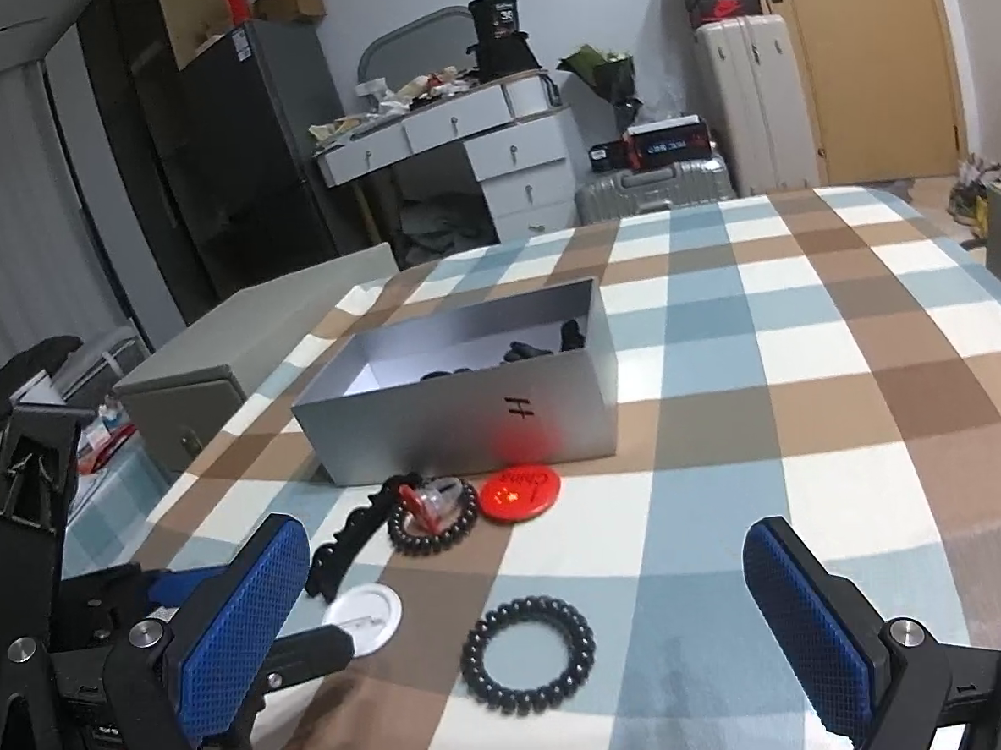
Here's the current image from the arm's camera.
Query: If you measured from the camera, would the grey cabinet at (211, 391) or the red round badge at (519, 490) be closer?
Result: The red round badge
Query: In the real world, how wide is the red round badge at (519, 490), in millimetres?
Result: 43 millimetres
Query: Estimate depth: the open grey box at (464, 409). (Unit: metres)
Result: 0.266 metres
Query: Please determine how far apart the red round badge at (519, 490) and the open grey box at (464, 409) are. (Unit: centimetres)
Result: 5.0 centimetres
